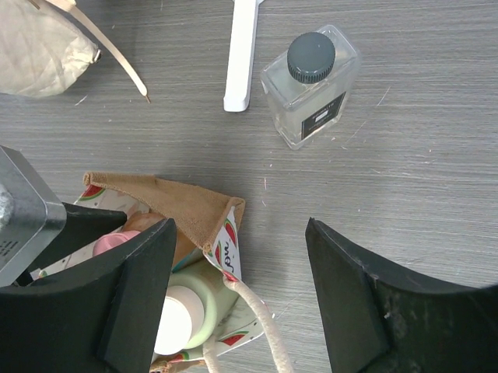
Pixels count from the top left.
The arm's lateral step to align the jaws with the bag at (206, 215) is 37 mm to the left.
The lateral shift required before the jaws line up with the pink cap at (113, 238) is 93 mm to the left.
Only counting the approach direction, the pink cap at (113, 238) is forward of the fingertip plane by 32 mm.
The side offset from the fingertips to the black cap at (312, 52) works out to 52 mm to the right.
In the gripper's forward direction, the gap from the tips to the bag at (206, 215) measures 100 mm.
